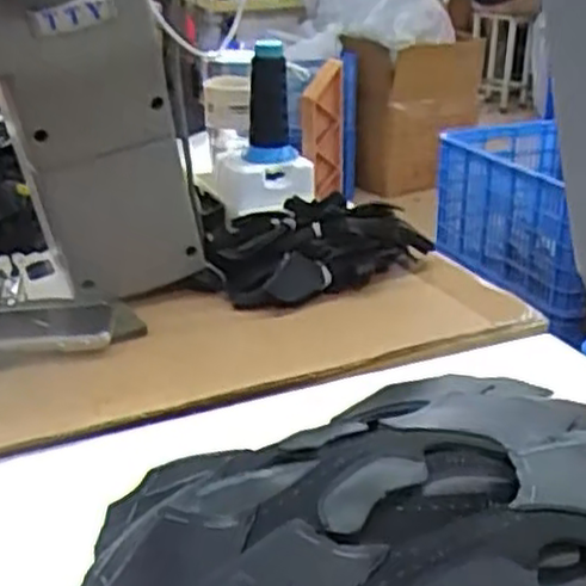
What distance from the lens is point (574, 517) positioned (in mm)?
445

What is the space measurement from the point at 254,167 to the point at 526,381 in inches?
15.15

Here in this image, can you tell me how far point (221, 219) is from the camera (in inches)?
36.89

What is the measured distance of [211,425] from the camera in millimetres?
671

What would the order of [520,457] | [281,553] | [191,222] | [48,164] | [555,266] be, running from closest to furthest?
[281,553] < [520,457] < [48,164] < [191,222] < [555,266]

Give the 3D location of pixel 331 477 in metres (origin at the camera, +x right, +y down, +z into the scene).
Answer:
(0.021, 0.100, 0.461)

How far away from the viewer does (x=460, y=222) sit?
2.362m

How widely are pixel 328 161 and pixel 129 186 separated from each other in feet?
0.832

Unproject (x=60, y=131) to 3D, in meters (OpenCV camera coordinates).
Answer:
(-0.196, -0.134, 0.742)

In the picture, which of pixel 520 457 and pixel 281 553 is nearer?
pixel 281 553

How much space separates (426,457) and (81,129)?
430 mm

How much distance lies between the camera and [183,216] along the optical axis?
2.742 ft

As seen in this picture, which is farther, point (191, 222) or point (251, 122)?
point (251, 122)

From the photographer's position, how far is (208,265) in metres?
0.862

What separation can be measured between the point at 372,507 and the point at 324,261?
16.59 inches

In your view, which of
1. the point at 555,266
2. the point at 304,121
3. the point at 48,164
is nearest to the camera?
the point at 48,164

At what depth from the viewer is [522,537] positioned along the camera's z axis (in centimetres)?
43.1

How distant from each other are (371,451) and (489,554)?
0.297ft

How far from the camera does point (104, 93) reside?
759mm

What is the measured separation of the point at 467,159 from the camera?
2181 millimetres

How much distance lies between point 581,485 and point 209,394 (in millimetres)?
301

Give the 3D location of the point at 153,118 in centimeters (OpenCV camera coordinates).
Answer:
(-12.2, -15.2, 77.5)

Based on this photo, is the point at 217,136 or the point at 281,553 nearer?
the point at 281,553
